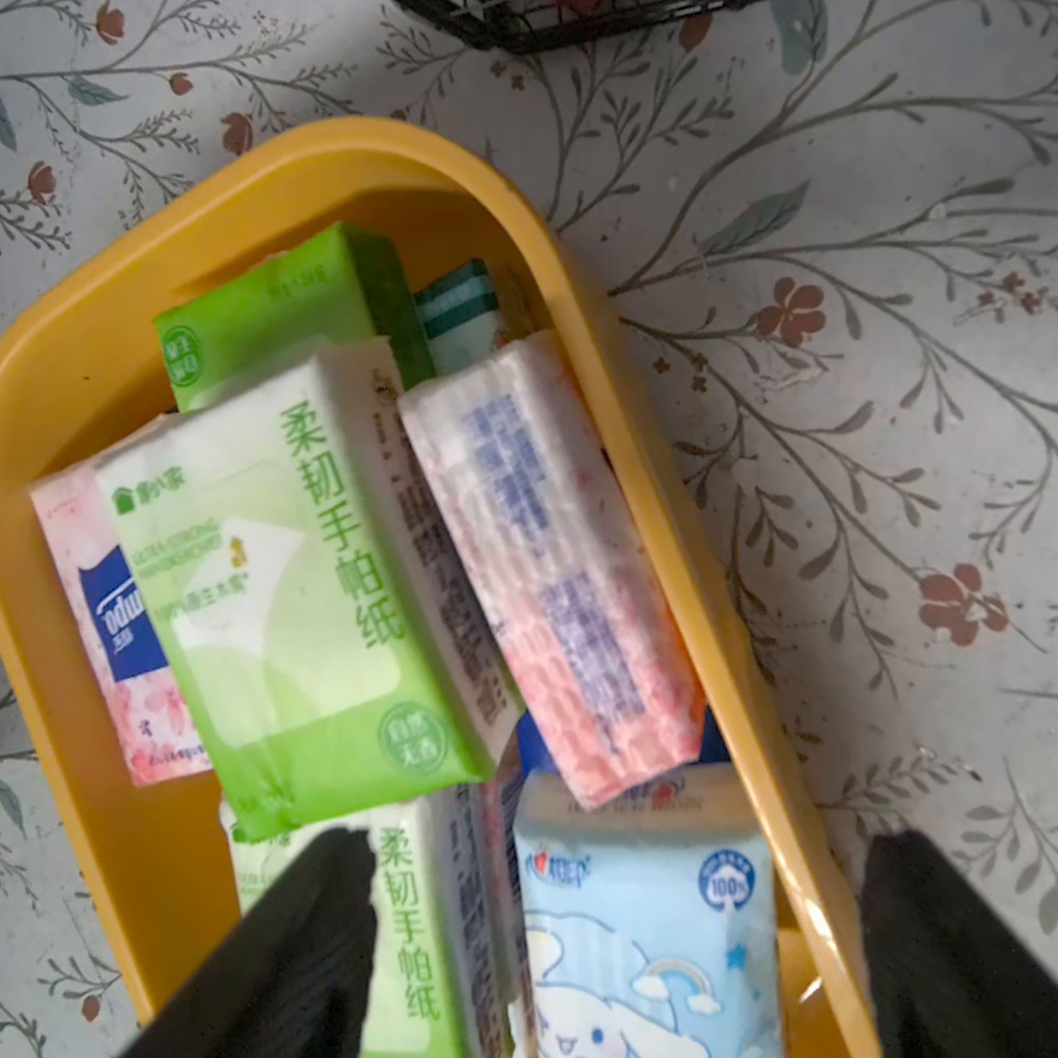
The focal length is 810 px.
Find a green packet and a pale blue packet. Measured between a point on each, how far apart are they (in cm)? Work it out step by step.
Green packet: pixel (282, 532), depth ≈ 16.0 cm
Pale blue packet: pixel (651, 873), depth ≈ 15.8 cm
Gap across the image ≈ 9.5 cm
Depth gap = 16.0 − 15.8 = 0.2 cm
Total distance = √(gap across the image² + depth gap²) = √(9.5² + 0.2²) = 9.5 cm
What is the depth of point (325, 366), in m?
0.156
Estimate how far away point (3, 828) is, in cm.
30.2
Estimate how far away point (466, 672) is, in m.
0.155
